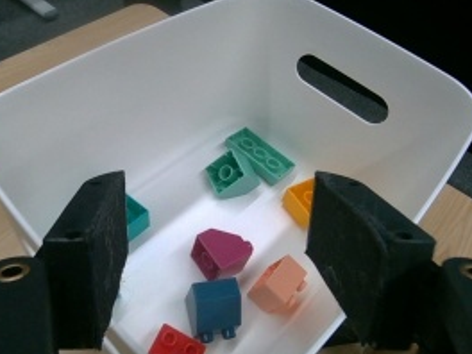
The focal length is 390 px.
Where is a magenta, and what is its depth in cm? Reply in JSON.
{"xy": [219, 252], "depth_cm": 27.6}
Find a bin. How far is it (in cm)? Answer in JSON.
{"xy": [70, 92], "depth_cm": 22.2}
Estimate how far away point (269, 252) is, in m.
0.319
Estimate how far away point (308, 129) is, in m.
0.345
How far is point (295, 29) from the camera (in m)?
0.304
